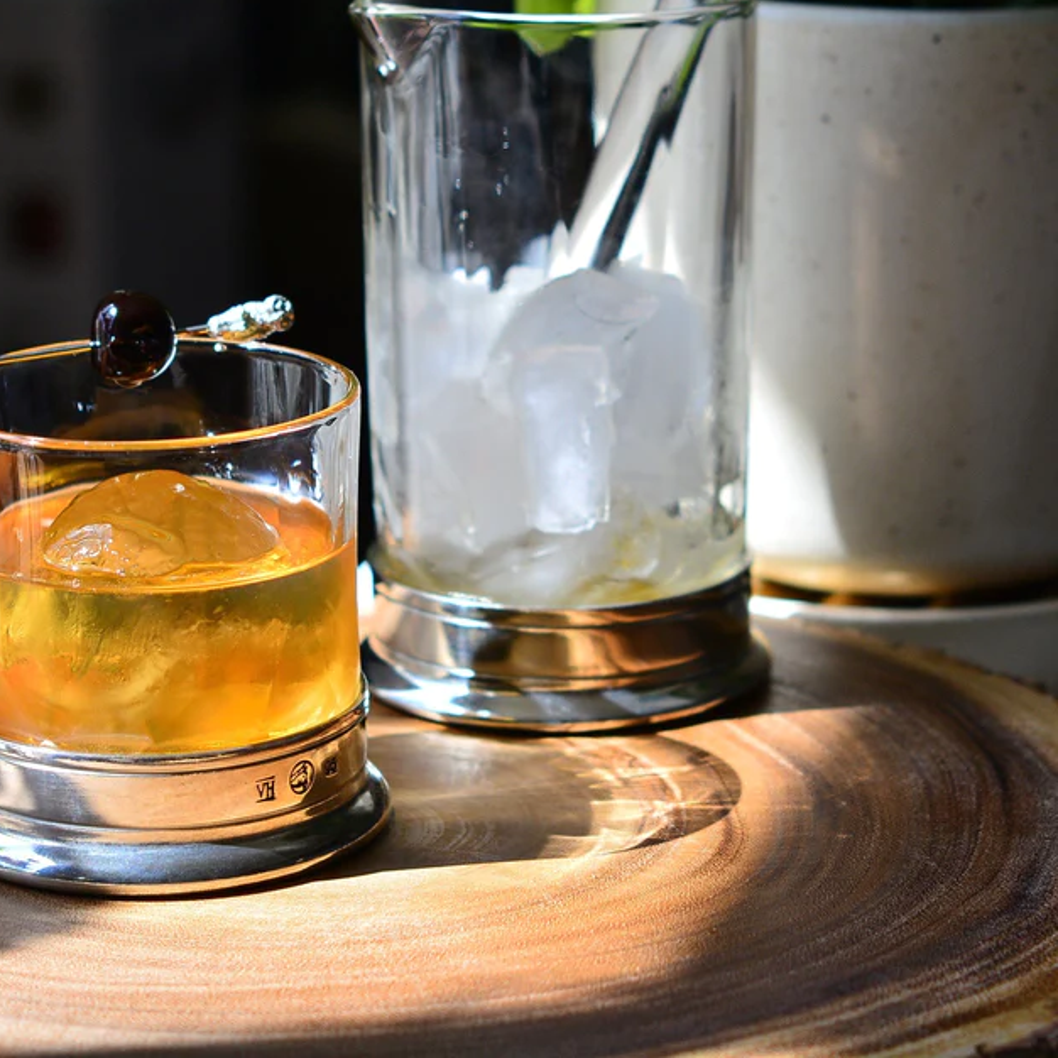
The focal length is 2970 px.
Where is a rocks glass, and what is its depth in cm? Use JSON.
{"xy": [149, 622], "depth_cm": 58.3}
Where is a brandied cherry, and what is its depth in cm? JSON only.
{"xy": [132, 338], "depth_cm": 61.6}
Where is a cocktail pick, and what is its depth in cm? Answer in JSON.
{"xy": [142, 337], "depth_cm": 61.6}
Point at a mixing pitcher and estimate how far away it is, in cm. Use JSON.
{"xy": [555, 345], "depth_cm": 65.9}
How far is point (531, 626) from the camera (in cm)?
67.4
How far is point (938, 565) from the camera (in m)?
0.771
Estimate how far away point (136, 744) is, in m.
0.590
